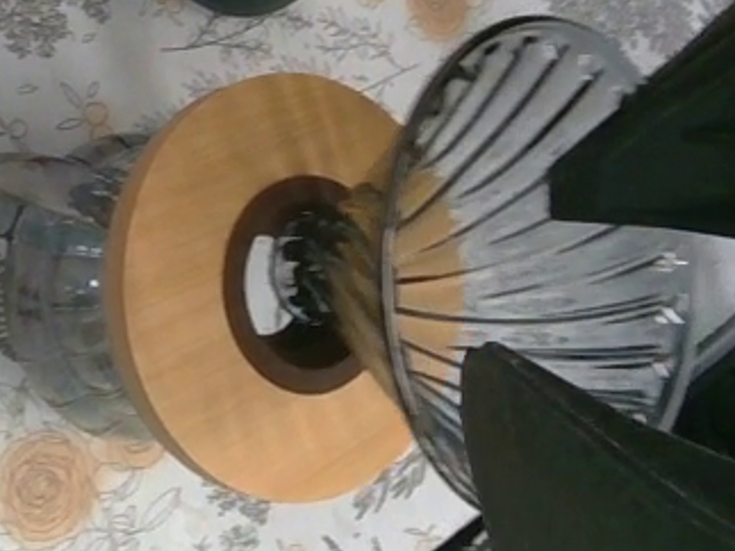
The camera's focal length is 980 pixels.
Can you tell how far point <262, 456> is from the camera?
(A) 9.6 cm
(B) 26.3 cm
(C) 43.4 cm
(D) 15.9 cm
(B)
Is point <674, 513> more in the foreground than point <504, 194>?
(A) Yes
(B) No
(A)
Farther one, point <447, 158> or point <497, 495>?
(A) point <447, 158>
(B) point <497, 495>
(A)
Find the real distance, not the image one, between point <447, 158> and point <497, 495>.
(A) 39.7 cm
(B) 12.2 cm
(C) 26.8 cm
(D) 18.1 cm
(B)
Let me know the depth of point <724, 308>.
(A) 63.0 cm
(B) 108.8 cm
(A)
